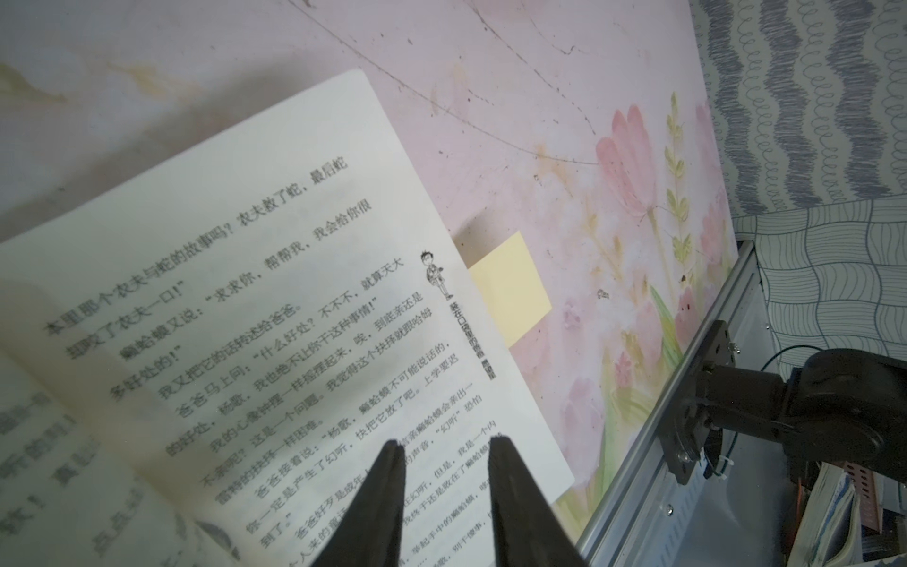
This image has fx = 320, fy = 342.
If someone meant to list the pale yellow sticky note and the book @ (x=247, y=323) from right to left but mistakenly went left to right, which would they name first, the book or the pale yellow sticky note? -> the book
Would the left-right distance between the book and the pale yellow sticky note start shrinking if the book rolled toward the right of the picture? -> yes
